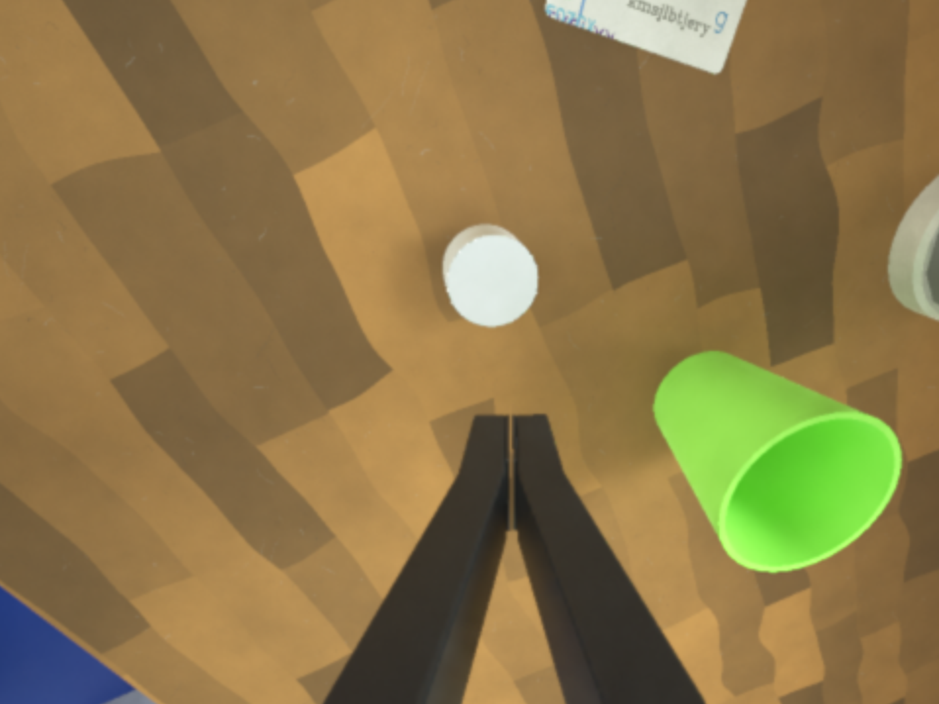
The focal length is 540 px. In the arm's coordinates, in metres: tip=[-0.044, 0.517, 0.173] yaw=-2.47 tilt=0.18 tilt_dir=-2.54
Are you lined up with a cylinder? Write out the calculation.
Cylinder: at (489, 275)
Going straight down, the gripper lands at: (463, 308)
Error right in the picture ≈ 0.012 m
Error up in the picture ≈ 0.015 m
Picture right, in the arm's axes = (cos(yaw), sin(yaw)) = (cos(-2.47), sin(-2.47)) = (-0.783, -0.622)
Picture up, in the arm's axes = (-sin(yaw), cos(yaw)) = (0.622, -0.783)
Move = error right * picture right + error up * picture up = 0.012 * (-0.783, -0.622) + 0.015 * (0.622, -0.783) = (0.000, -0.019) m
New position = tip + move = (-0.044, 0.517) + (0.000, -0.019) = (-0.044, 0.498) m
Distance to move = sqrt(0.000^2 + (-0.019)^2) = 0.019 m
Lined up (within 0.02 m)? 0.019 < 0.02, so yes
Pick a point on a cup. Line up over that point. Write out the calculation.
Cup: at (792, 479)
Going straight down, the gripper lands at: (463, 308)
Error right in the picture ≈ 0.173 m
Error up in the picture ≈ -0.098 m
Picture right, in the arm's axes = (cos(yaw), sin(yaw)) = (cos(-2.47), sin(-2.47)) = (-0.783, -0.622)
Picture up, in the arm's axes = (-sin(yaw), cos(yaw)) = (0.622, -0.783)
Move = error right * picture right + error up * picture up = 0.173 * (-0.783, -0.622) + (-0.098) * (0.622, -0.783) = (-0.196, -0.031) m
New position = tip + move = (-0.044, 0.517) + (-0.196, -0.031) = (-0.240, 0.486) m
Distance to move = sqrt((-0.196)^2 + (-0.031)^2) = 0.198 m
Lined up to begin with (within 0.02 m)? 0.198 >= 0.02, so no
